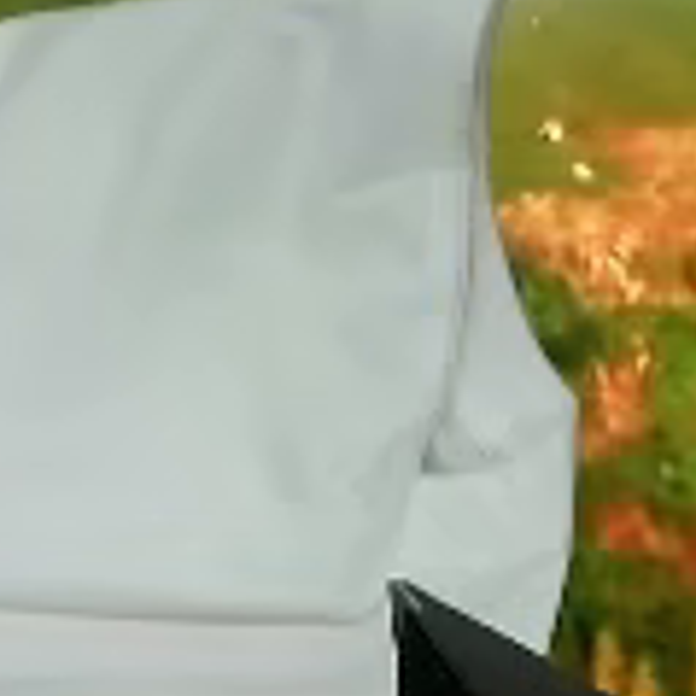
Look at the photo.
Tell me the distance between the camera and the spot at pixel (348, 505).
The camera is 39.0 cm from the spot at pixel (348, 505).
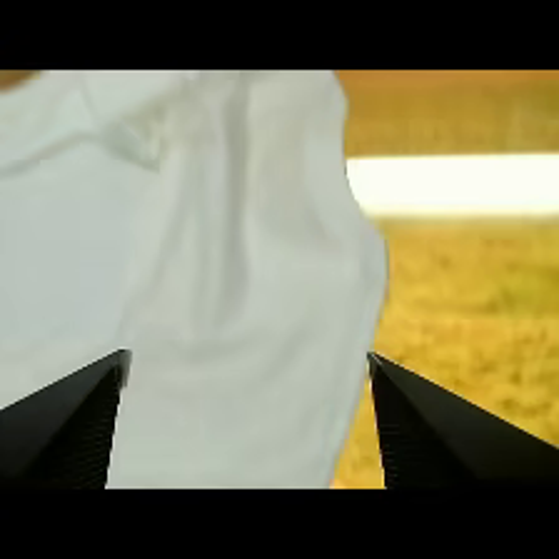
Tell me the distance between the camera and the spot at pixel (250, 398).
The camera is 40.9 cm from the spot at pixel (250, 398).
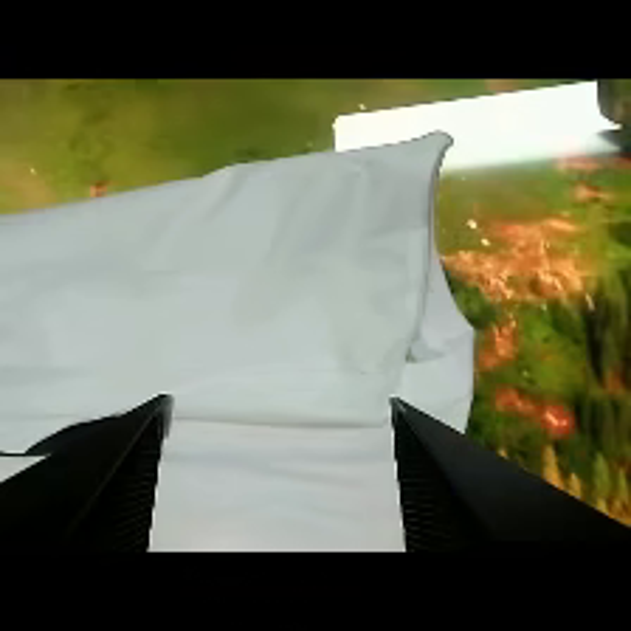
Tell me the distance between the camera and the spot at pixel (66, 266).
The camera is 48.8 cm from the spot at pixel (66, 266).
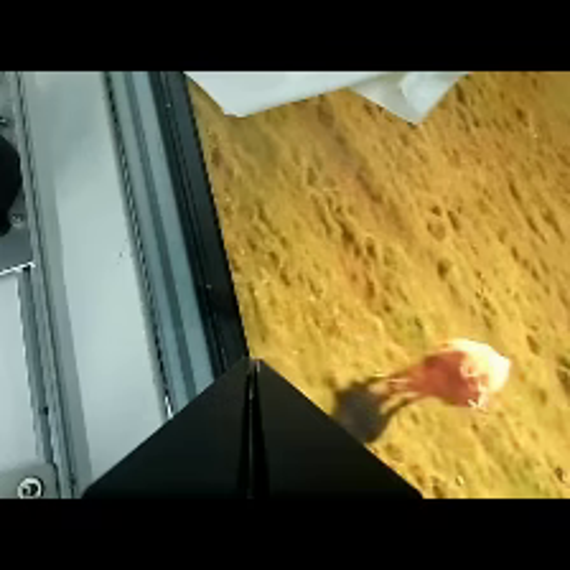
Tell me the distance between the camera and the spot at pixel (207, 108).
The camera is 55.6 cm from the spot at pixel (207, 108).
